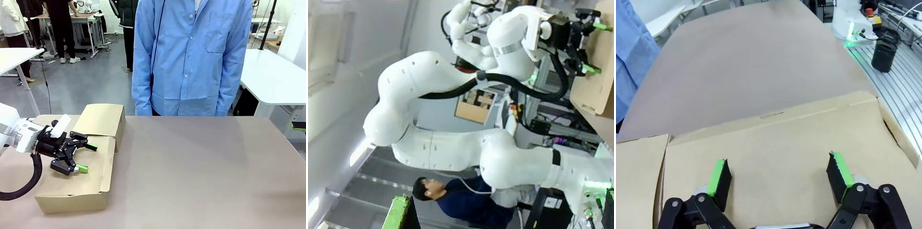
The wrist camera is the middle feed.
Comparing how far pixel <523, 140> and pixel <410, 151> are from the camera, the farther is pixel <523, 140>.
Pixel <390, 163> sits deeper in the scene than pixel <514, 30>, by 3.80 meters.
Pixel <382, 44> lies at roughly 4.45 meters from the camera.
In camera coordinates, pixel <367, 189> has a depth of 4.13 meters.
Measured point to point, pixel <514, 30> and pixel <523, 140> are 1.88 meters apart.
